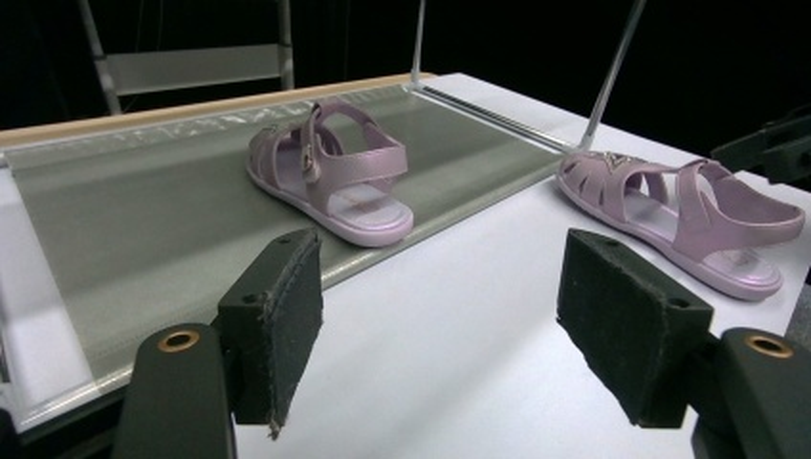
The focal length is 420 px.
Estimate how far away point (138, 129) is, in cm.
37.6
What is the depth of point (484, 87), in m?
0.621
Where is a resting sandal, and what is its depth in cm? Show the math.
Pixel: (767, 222)
Endpoints: (657, 247), (706, 160)
Size in the image = √((706 - 657)² + (247 - 160)²) = 100 px
Actual size ≈ 7.1 cm
Distance from the camera = focal length · actual size / size in the image = 420 · 7.1 / 100 = 29.8 cm
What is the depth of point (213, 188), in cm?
32.0
